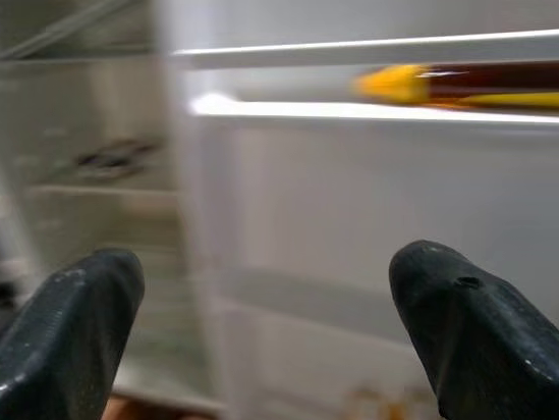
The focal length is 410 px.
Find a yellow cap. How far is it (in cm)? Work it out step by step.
Location: (398, 84)
Edge pixels: (353, 84), (427, 84)
Size in the image = 427 - 353 = 74 px
True size: about 5.2 cm
Distance = focal length * true size / size in the image = 410 * 5.2 / 74 = 28.8 cm
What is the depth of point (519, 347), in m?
0.06
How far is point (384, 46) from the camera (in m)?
0.27
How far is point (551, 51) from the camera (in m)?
0.23
